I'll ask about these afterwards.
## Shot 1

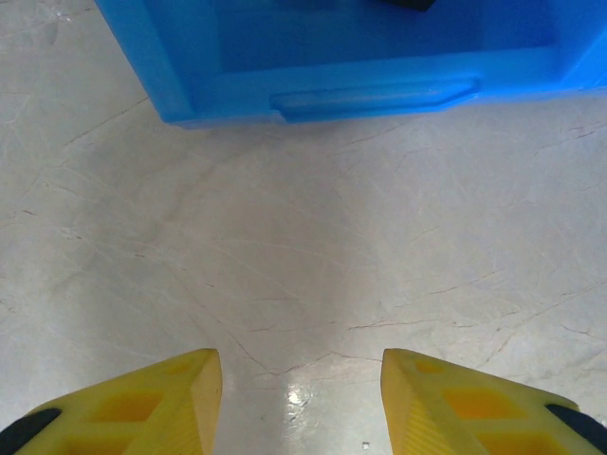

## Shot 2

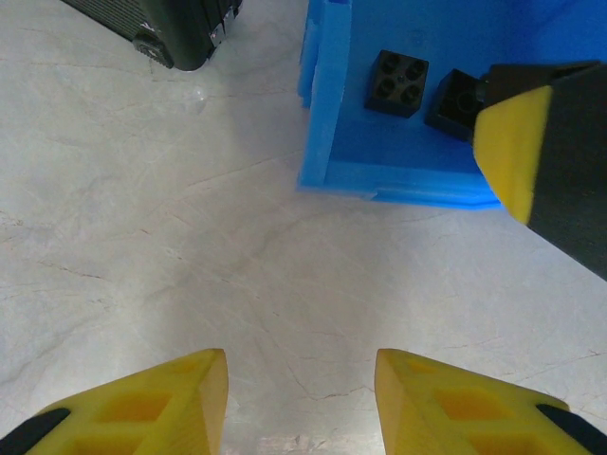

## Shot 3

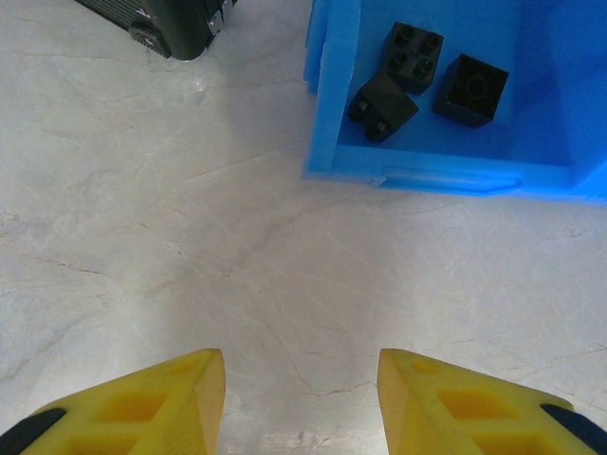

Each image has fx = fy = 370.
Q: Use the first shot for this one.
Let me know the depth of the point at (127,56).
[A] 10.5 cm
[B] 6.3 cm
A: A
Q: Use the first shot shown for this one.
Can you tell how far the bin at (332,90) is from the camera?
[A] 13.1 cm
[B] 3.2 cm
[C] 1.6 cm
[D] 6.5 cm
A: A
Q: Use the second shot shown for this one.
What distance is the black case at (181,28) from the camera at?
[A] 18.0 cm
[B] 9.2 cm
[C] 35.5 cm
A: A
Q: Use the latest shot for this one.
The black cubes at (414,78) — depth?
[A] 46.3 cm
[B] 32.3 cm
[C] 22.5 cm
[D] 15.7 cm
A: C
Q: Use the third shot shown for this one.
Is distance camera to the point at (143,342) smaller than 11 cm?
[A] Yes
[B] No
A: B
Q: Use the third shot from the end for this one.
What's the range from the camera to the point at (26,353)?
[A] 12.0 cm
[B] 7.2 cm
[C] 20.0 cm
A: C
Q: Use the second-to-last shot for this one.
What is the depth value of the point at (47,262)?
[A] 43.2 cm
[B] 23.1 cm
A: B
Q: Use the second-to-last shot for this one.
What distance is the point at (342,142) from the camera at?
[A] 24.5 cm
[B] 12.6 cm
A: A
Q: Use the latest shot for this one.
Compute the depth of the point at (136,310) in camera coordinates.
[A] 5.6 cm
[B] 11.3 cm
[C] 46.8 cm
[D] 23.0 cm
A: D
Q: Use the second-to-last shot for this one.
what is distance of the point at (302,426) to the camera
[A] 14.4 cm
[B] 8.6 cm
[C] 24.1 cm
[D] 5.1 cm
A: C
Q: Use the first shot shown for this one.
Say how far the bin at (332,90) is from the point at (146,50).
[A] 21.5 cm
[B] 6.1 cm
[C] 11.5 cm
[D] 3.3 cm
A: B
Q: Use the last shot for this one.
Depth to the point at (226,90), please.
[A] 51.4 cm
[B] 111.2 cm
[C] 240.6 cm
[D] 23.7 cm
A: D
